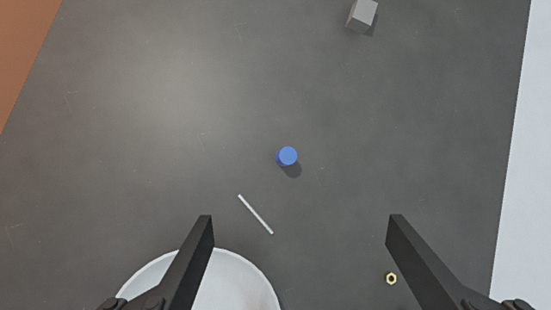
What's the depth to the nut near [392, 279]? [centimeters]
32.0
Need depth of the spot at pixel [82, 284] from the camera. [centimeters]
26.4
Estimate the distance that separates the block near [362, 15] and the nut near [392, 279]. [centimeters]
35.1
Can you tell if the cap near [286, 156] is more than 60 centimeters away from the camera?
Nope
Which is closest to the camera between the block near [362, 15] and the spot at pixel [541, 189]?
block near [362, 15]
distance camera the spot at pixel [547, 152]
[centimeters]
119.4
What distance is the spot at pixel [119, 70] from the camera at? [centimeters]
29.2
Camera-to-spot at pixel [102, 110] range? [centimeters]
28.4
